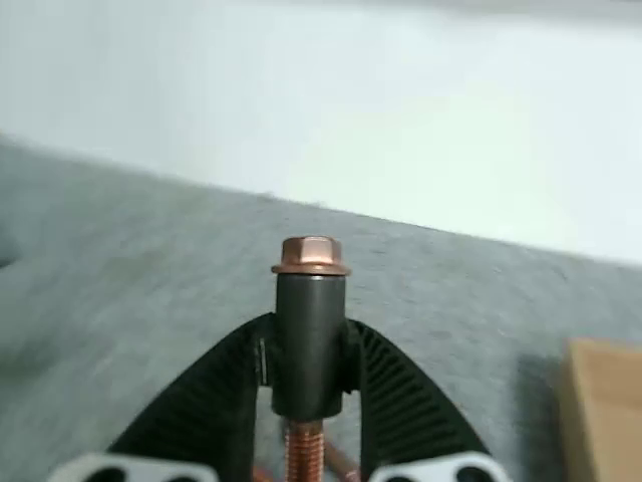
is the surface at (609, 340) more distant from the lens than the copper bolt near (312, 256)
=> Yep.
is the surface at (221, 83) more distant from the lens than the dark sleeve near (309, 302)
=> Yep.
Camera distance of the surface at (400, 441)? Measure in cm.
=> 8.3cm.
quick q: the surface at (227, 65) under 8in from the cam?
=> Nope.
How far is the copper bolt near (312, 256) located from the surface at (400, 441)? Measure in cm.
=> 5.4cm.
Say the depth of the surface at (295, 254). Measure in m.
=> 0.124m.
